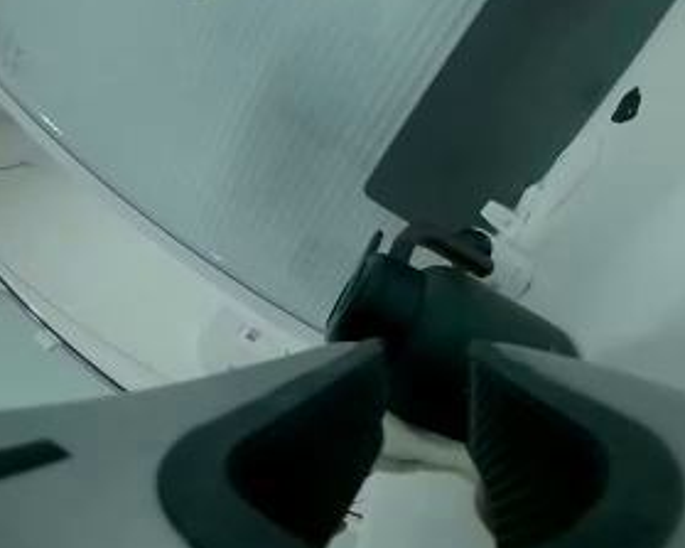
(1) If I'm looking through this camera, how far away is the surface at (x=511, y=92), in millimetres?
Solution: 469
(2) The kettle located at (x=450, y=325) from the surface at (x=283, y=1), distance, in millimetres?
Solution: 579
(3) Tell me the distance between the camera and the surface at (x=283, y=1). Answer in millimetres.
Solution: 521
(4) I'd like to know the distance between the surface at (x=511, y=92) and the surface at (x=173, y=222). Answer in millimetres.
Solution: 757
